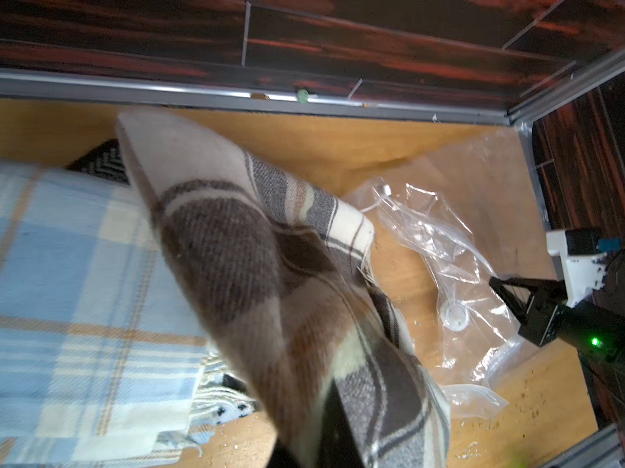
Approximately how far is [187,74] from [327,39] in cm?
22.7

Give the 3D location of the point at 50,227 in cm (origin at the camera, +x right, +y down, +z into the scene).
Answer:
(-21.8, -0.5, 21.0)

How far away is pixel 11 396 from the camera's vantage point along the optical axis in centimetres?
19.3

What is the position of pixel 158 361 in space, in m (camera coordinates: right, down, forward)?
(-0.143, 0.110, 0.236)

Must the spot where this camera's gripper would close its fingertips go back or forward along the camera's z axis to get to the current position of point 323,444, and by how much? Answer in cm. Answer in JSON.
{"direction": "back", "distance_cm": 3.2}

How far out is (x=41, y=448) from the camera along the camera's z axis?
0.203m

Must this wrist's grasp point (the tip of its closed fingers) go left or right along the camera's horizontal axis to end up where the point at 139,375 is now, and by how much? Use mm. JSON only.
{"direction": "left", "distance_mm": 152}

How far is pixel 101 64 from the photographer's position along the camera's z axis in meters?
0.370

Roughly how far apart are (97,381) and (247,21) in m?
0.415

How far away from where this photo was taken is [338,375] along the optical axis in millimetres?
87

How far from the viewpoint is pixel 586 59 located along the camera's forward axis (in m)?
0.563

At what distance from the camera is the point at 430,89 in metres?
0.571

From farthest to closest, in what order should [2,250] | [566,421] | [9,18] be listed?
1. [566,421]
2. [9,18]
3. [2,250]

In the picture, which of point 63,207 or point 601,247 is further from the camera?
point 601,247

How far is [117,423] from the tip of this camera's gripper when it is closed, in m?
0.236

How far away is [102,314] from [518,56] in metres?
0.750

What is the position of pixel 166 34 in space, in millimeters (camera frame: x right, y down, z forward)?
(-197, -252, 344)

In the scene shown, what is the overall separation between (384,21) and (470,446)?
0.698 m

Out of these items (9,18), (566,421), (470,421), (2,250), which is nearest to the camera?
(2,250)

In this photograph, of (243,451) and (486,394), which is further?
(486,394)

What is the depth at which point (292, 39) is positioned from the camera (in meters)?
0.386

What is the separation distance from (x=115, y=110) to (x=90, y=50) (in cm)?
7.2

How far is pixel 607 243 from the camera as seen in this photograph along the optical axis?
33.5 cm

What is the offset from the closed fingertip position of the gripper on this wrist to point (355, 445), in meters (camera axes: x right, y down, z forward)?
(0.014, -0.002, -0.031)

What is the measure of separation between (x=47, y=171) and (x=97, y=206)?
49 millimetres

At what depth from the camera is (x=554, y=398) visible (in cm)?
59.6

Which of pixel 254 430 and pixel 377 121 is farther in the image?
pixel 377 121
